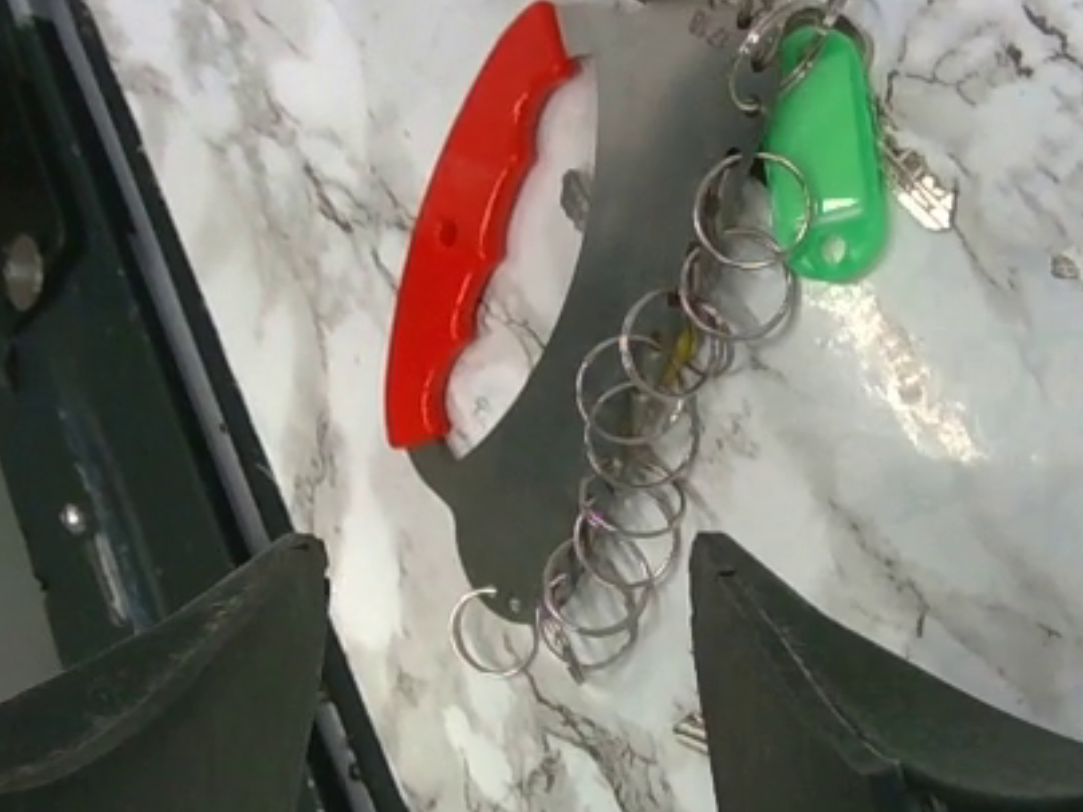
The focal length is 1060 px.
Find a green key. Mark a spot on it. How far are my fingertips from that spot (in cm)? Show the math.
Where the fingertips would meet: pixel (502, 557), depth ≈ 14.9 cm
Green key: pixel (821, 129), depth ≈ 19.9 cm
Ahead = object depth − fingertip depth = 19.9 − 14.9 = 5.0 cm
Right of the fingertips ≈ 5.8 cm
Down from the fingertips ≈ -7.4 cm
Total distance = √(ahead² + right² + down²) = √(5.0² + 5.8² + (-7.4)²) = 10.6 cm
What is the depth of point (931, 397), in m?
0.193
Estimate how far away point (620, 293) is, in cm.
22.7
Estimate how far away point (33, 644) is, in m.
0.433
